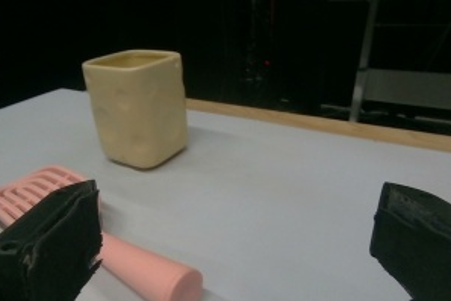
If this photo were printed on thin paper and viewed from the printed side, on which side would the cup be: left or right?
Left.
To make the pink hairbrush as far from the camera as the cup, which way would the pink hairbrush need to move, toward the camera or away from the camera?
Away from the camera.
